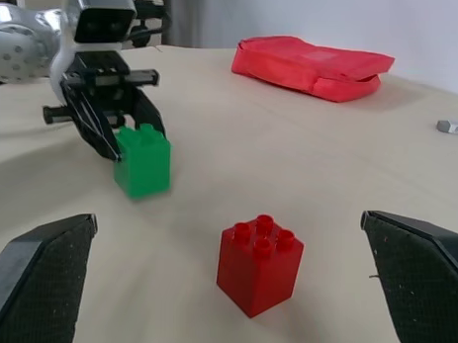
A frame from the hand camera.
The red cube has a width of 50 mm.
